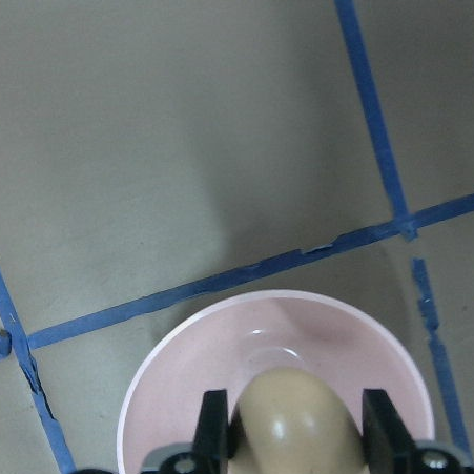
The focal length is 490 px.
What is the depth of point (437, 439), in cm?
31.4
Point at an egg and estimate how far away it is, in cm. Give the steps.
Position in the image: (294, 433)
Edge pixels: (241, 431), (358, 431)
Size in pixels = 358 - 241 = 117 px
True size ≈ 3.7 cm
Distance = focal length × true size / size in pixels = 490 × 3.7 / 117 = 15.5 cm
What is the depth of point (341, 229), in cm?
30.0
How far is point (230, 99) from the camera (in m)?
0.290
